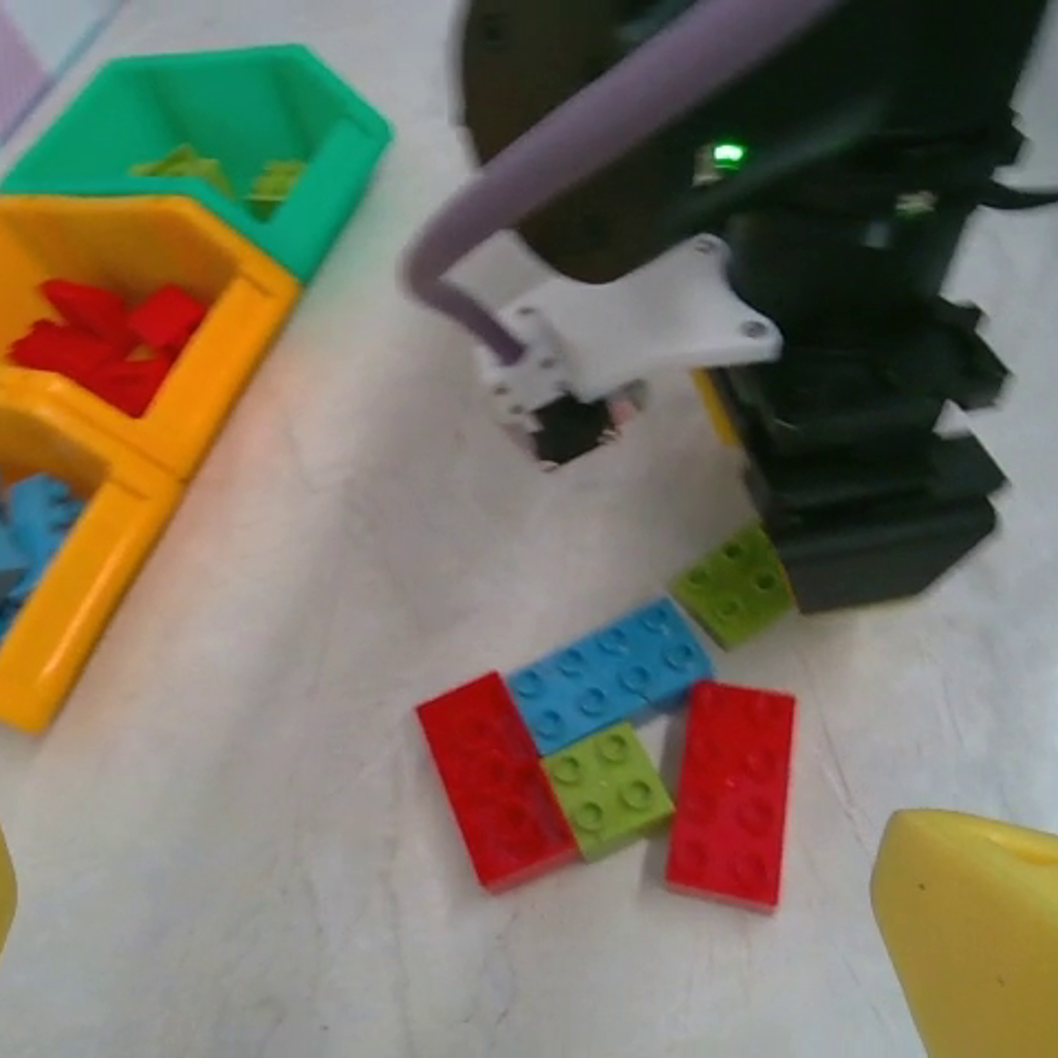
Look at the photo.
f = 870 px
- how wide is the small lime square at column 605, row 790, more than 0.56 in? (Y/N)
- Y
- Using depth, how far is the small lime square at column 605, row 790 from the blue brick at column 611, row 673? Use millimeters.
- About 39 mm, straight-line.
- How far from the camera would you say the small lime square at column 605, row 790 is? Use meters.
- I'd estimate 0.270 m.
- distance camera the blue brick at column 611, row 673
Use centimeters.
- Close to 29.0 cm.
